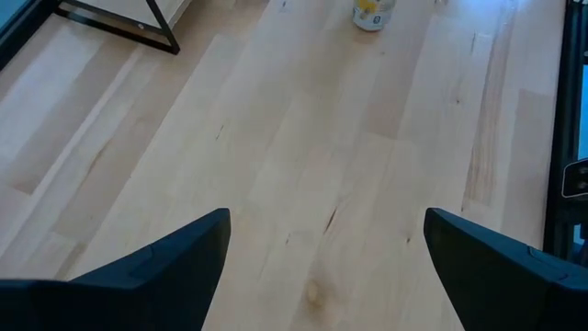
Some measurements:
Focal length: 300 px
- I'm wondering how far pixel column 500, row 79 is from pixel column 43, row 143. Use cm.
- approximately 60 cm
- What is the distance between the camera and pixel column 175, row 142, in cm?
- approximately 36 cm
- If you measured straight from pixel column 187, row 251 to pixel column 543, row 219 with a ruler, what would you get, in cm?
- approximately 41 cm
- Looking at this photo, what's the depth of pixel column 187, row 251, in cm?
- approximately 7 cm
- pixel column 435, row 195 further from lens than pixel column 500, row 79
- no
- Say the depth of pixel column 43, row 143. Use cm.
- approximately 36 cm
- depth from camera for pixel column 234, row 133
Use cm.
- approximately 37 cm
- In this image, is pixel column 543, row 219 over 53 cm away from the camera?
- no
